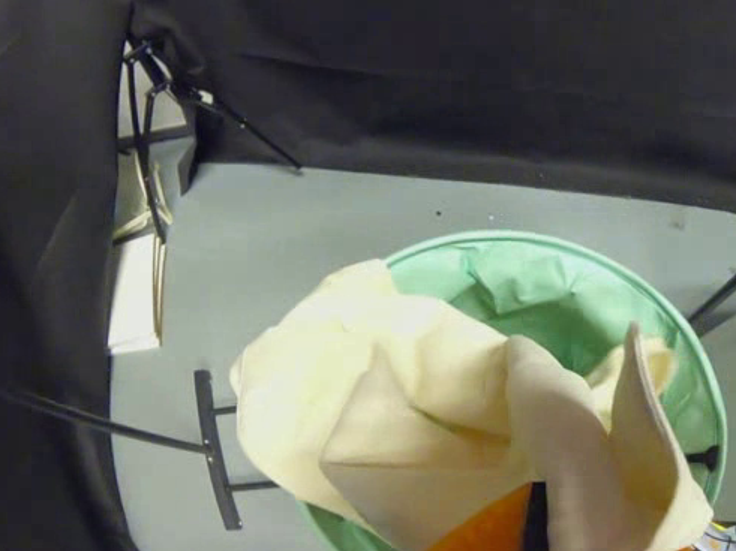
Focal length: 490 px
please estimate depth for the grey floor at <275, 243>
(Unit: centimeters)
97.7 cm or so.
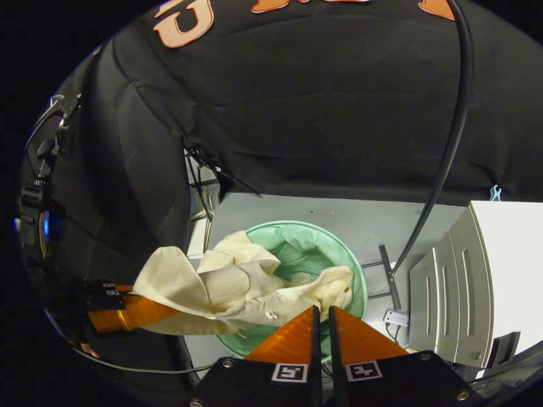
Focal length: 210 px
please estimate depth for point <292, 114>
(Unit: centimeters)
72.9 cm or so.
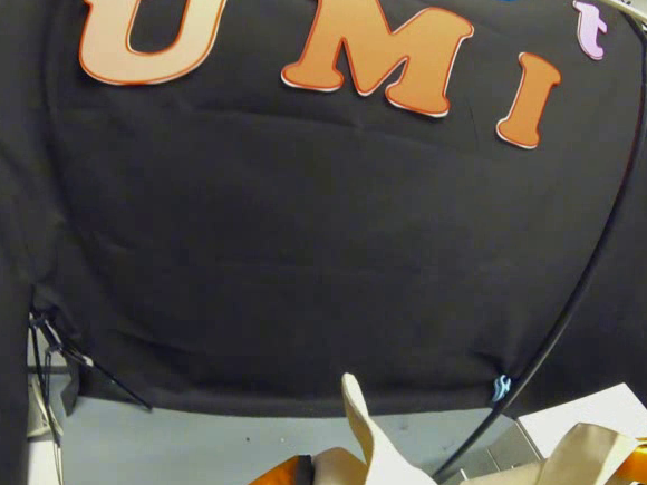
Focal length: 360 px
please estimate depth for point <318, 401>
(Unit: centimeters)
107.3 cm or so.
